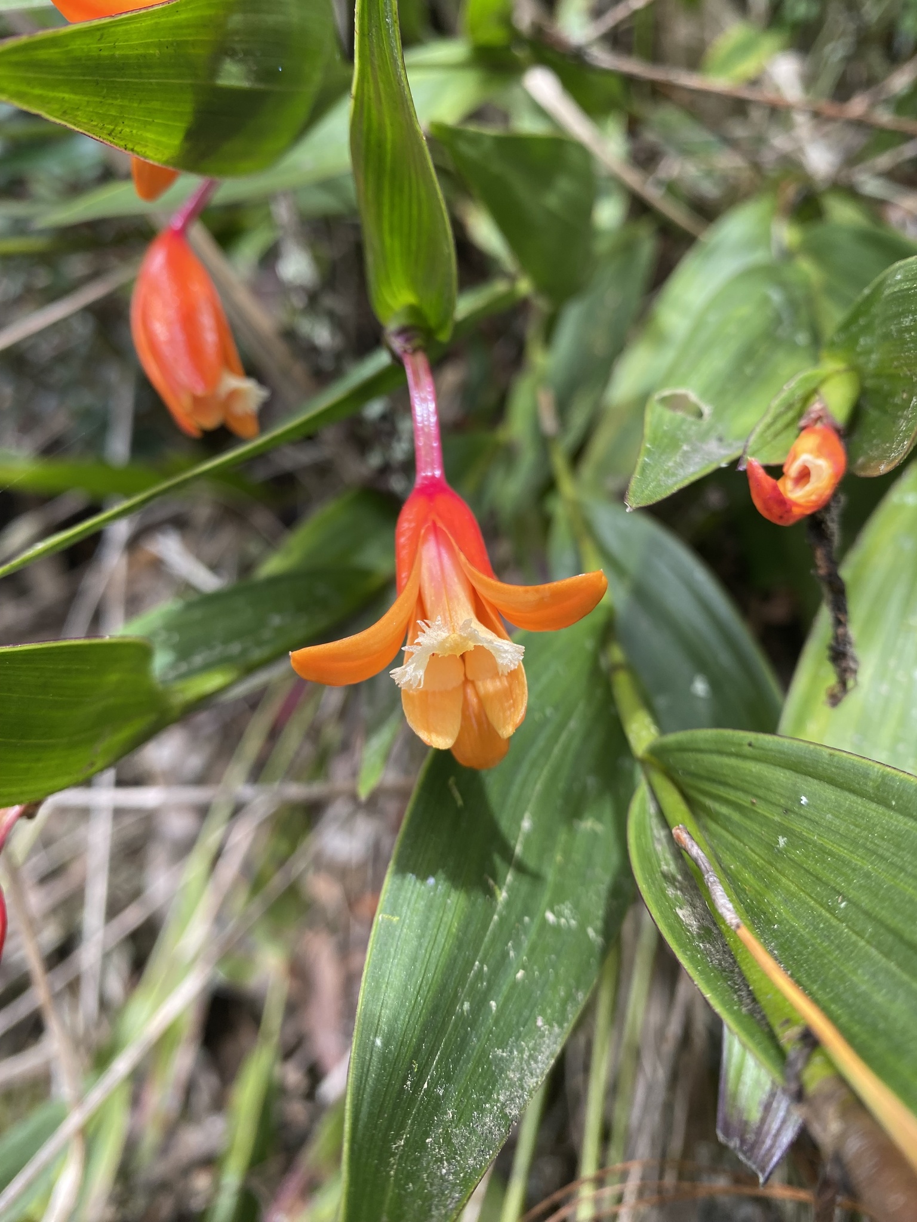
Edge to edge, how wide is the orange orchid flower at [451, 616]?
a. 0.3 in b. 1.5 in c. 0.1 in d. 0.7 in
b
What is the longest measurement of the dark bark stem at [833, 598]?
1.0 in
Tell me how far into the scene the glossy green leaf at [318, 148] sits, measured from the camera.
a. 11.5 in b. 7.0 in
b
